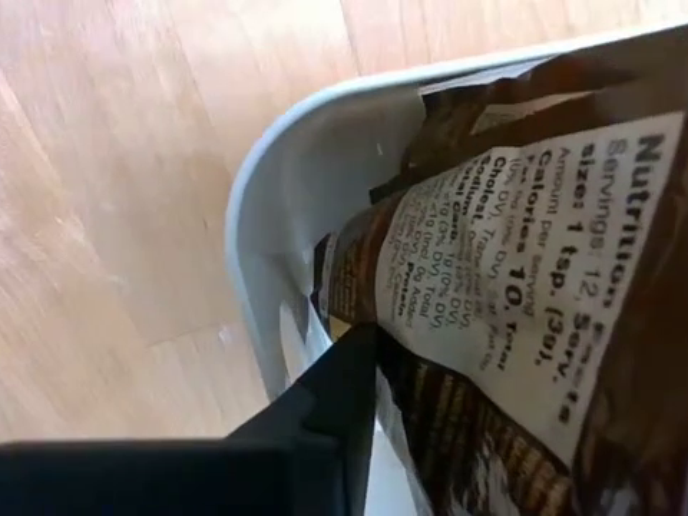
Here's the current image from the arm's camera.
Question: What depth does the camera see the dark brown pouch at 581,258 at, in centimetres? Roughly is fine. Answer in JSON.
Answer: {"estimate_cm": 5}

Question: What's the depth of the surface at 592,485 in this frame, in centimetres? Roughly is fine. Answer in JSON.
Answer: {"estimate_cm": 5}

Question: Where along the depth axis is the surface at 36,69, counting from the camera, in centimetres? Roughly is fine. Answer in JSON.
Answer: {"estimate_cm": 13}

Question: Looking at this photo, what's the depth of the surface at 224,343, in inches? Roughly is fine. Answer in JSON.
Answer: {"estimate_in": 6}

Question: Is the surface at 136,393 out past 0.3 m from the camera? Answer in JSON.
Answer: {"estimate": false}

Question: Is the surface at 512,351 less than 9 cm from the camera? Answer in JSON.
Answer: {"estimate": true}

